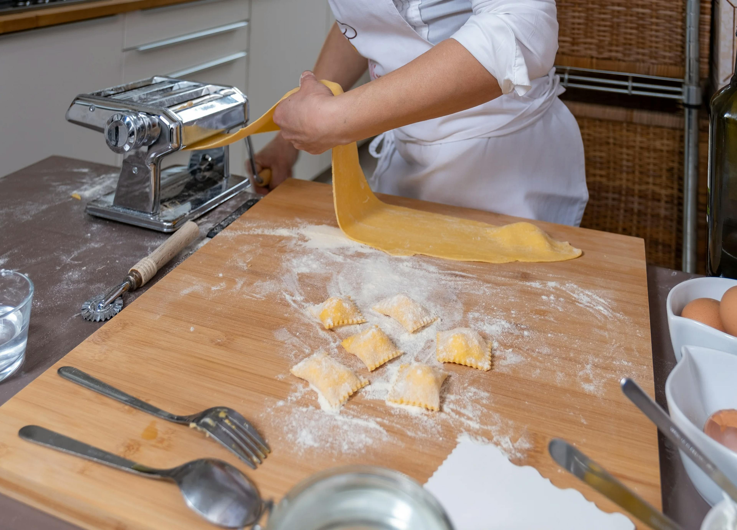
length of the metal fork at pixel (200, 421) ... 18.3 cm.
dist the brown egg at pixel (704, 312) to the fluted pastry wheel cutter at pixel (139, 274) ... 55.1 cm.
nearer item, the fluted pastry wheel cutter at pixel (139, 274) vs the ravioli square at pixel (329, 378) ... The ravioli square.
